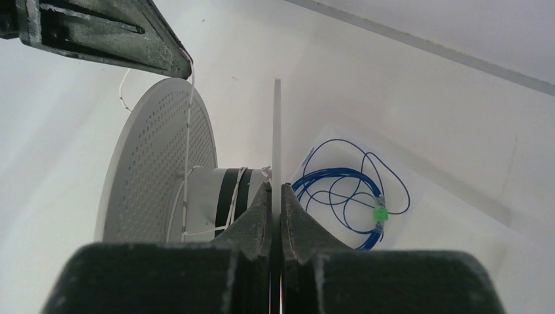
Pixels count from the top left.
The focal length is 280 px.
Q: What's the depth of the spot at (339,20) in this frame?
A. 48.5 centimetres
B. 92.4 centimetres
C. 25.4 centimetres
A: A. 48.5 centimetres
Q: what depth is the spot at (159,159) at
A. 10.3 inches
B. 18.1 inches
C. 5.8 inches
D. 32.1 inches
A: C. 5.8 inches
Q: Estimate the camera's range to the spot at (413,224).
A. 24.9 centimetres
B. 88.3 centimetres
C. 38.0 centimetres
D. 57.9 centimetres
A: C. 38.0 centimetres
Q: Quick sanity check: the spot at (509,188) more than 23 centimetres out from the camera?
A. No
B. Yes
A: B. Yes
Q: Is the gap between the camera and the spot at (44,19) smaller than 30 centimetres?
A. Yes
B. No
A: A. Yes
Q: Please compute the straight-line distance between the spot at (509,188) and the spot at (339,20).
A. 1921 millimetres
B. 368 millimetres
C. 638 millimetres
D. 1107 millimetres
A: B. 368 millimetres
